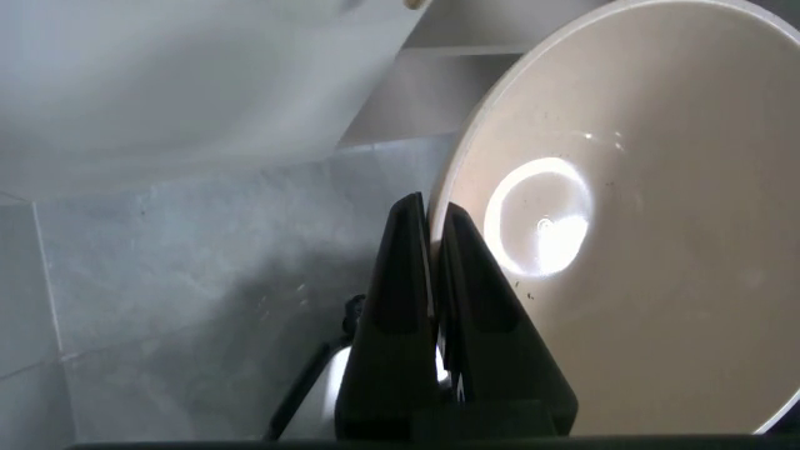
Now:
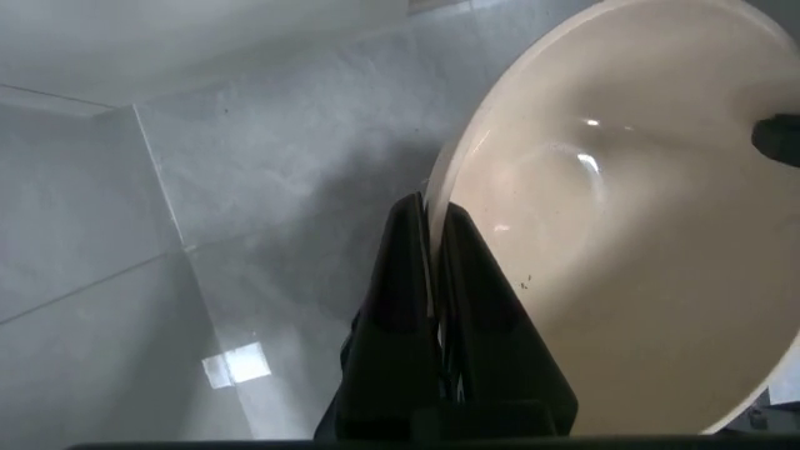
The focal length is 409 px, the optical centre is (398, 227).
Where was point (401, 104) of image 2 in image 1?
[315, 218]
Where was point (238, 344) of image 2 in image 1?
out of view
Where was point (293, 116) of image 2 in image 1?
[212, 223]
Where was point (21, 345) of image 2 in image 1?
out of view
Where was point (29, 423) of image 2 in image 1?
out of view
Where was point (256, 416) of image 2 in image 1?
out of view
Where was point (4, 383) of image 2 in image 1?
out of view
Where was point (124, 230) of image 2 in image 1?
[4, 333]
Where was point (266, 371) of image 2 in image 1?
out of view
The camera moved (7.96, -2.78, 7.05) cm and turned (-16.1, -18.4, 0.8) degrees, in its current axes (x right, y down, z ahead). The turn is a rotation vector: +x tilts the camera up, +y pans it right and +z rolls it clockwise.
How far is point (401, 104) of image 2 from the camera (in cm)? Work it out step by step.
In image 1: (315, 218)
Lens distortion: small
With the camera's turn undone = (315, 218) rotated by (16.1, 18.4, -0.8) degrees = (447, 99)
Shift in x = 447 - 401 = 46 px
Pixels from centre = 447 - 398 = 49 px
Depth = (focal length * move right - pixels from centre * move ahead) / shift = (409 * 7.96 - 49 * 7.05) / 46 = (3255.64 - 345.45) / 46 = 2910.19 / 46 = 63.3 cm
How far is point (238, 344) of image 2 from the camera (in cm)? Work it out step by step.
In image 1: out of view, so can't triangulate
Depth: about 71.7 cm
